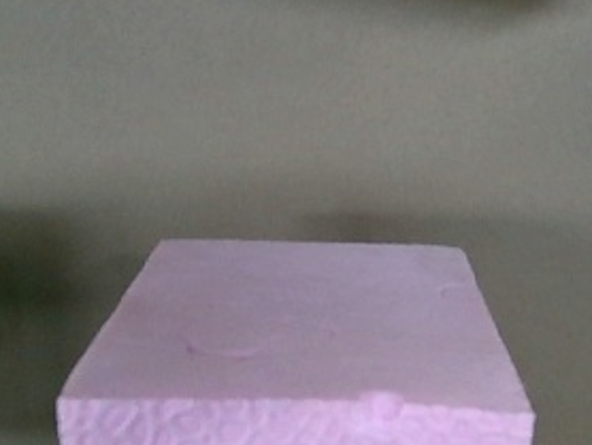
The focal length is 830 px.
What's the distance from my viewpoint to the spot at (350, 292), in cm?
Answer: 13.6 centimetres
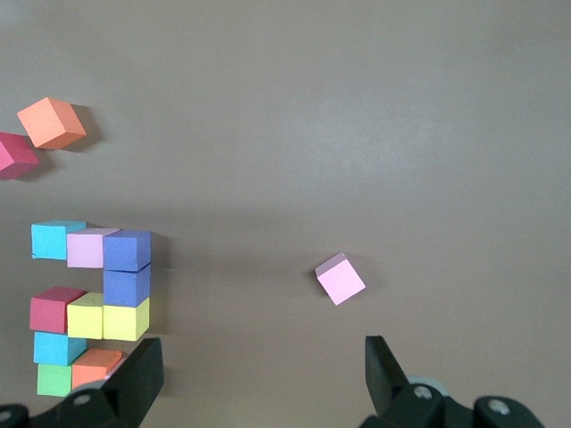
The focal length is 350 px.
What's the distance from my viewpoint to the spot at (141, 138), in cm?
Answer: 62.0 centimetres
